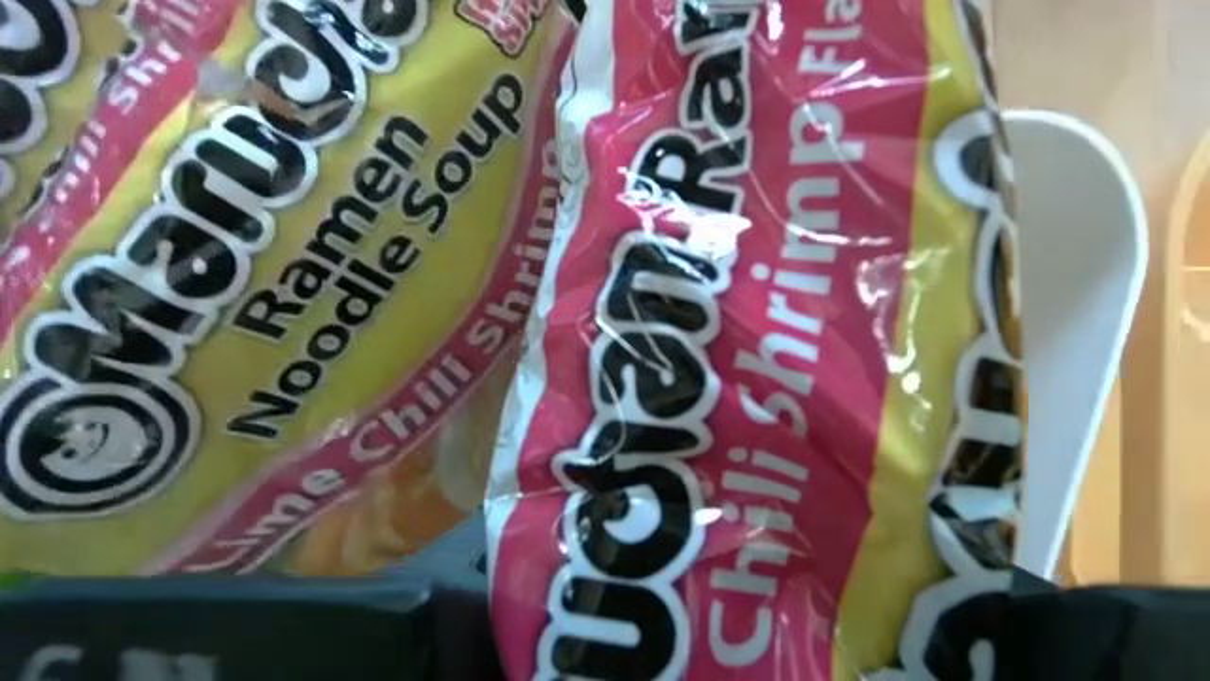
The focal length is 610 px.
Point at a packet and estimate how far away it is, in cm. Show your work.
Location: (759, 460)
Edges: (528, 340), (1016, 340)
Span in pixels = 1016 - 528 = 488 px
Real span ≈ 5.1 cm
Distance = focal length * real span / span in pixels = 610 * 5.1 / 488 = 6.4 cm
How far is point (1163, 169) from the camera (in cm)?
18.1
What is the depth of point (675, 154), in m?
0.069
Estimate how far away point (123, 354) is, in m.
0.081
